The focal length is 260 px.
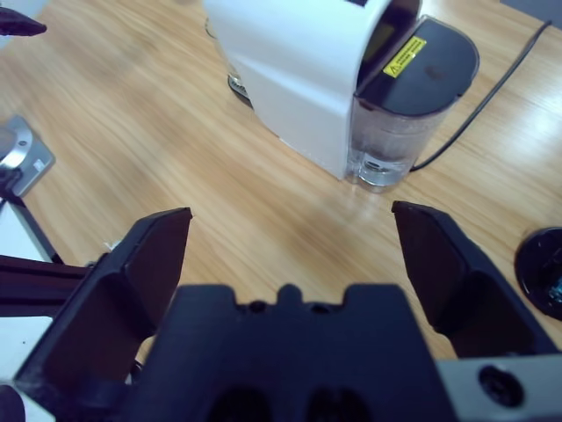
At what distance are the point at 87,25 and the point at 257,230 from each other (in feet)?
2.198

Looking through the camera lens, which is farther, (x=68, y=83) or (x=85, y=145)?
(x=68, y=83)

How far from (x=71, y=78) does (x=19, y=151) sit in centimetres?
19.1

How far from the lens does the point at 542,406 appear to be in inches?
1.65

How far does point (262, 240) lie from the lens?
1.229 feet

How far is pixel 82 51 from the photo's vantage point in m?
0.561

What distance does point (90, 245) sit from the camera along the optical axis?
0.420 meters

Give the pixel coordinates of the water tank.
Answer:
(399, 132)

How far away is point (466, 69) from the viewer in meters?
0.208

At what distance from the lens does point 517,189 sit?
0.337 meters

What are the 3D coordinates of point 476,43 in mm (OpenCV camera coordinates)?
(300, -287, 406)

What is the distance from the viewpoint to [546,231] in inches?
12.21

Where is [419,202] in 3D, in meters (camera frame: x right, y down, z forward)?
(0.178, -0.028, 0.354)

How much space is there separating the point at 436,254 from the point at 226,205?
34.4 centimetres

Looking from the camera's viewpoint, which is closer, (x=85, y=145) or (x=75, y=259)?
(x=75, y=259)

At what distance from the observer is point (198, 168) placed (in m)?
0.426

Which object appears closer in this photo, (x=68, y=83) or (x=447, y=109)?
(x=447, y=109)

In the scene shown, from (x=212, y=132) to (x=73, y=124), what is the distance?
0.301 meters
